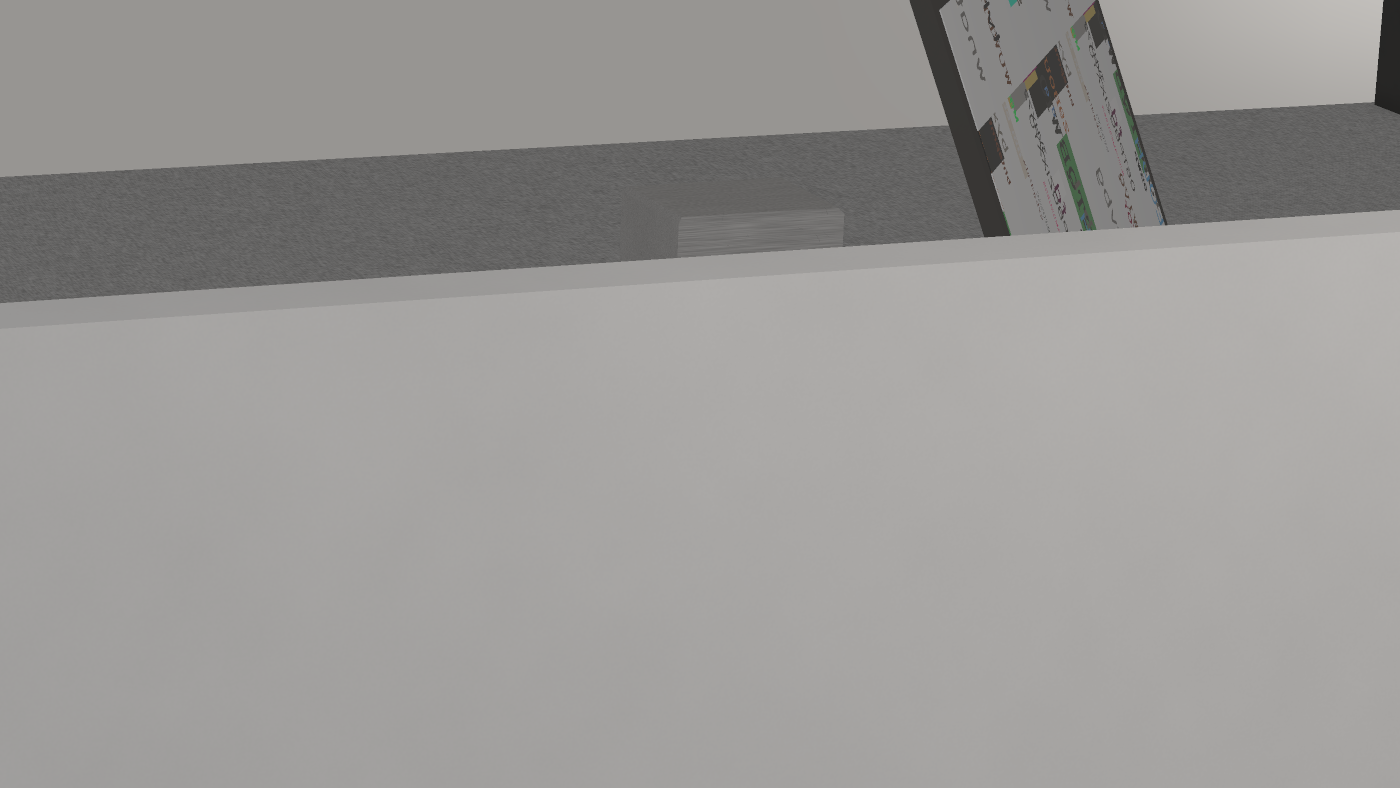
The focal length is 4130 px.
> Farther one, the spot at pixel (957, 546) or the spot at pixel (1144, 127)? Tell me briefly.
I'd go with the spot at pixel (1144, 127).
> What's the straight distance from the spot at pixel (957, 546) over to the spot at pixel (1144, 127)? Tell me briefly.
5.85 meters
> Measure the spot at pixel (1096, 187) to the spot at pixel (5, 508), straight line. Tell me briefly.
Close to 0.99 meters.
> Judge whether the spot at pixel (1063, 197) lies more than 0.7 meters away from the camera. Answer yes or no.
yes
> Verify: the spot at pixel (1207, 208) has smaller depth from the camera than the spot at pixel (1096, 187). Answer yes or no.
no
